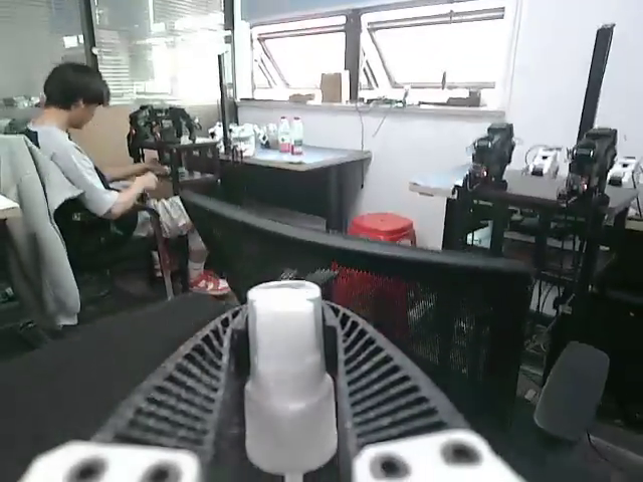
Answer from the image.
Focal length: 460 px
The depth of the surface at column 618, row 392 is 4.4 feet.
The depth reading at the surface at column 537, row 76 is 6.3 feet.
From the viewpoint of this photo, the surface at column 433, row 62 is 7.3 feet away.
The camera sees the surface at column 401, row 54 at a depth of 7.7 feet.
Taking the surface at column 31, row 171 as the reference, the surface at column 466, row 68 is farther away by 2.7 feet.
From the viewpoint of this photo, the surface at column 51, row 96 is 4.8 feet away.
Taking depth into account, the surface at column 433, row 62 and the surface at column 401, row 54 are 0.6 feet apart.
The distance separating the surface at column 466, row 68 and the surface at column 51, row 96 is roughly 5.6 feet.
